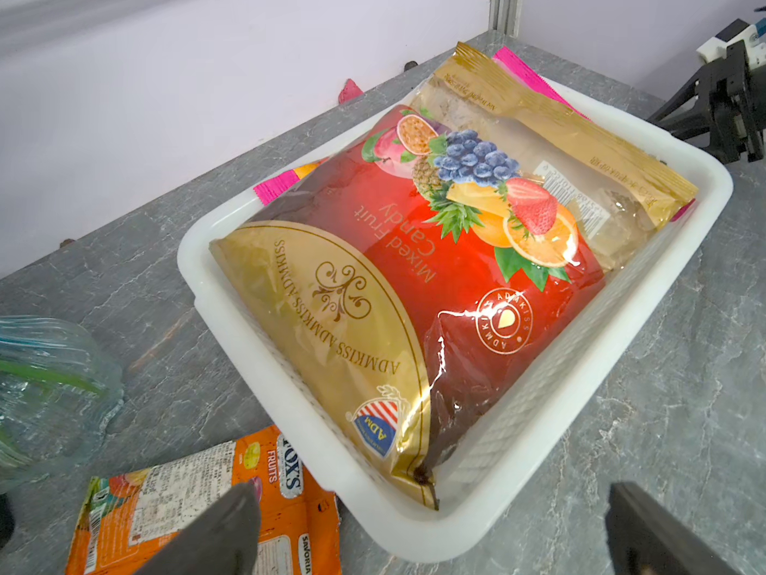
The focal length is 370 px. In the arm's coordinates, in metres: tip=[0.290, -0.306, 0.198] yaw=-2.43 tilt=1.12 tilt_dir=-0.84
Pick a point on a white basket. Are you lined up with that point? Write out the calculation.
White basket: at (504, 446)
Going straight down, the gripper lands at: (434, 537)
Offset right in the picture ≈ 0.037 m
Offset up in the picture ≈ 0.038 m
Picture right, in the arm's axes = (cos(yaw), sin(yaw)) = (cos(-2.43), sin(-2.43)) = (-0.757, -0.653)
Picture up, in the arm's axes = (-sin(yaw), cos(yaw)) = (0.653, -0.757)
Move = offset right * picture right + offset up * picture up = 0.037 * (-0.757, -0.653) + 0.038 * (0.653, -0.757) = (-0.003, -0.053) m
Target = tip + move = (0.290, -0.306) + (-0.003, -0.053) = (0.287, -0.359) m
Distance to move = sqrt((-0.003)^2 + (-0.053)^2) = 0.053 m
Lined up (within 0.02 m)? 0.053 >= 0.02, so no
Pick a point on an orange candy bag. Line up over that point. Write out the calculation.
Orange candy bag: at (137, 508)
Going straight down, the gripper lands at: (434, 537)
Offset right in the picture ≈ -0.195 m
Offset up in the picture ≈ 0.022 m
Picture right, in the arm's axes = (cos(yaw), sin(yaw)) = (cos(-2.43), sin(-2.43)) = (-0.757, -0.653)
Picture up, in the arm's axes = (-sin(yaw), cos(yaw)) = (0.653, -0.757)
Move = offset right * picture right + offset up * picture up = -0.195 * (-0.757, -0.653) + 0.022 * (0.653, -0.757) = (0.162, 0.111) m
Target = tip + move = (0.290, -0.306) + (0.162, 0.111) = (0.452, -0.195) m
Distance to move = sqrt(0.162^2 + 0.111^2) = 0.196 m
Lined up to begin with (within 0.02 m)? 0.196 >= 0.02, so no
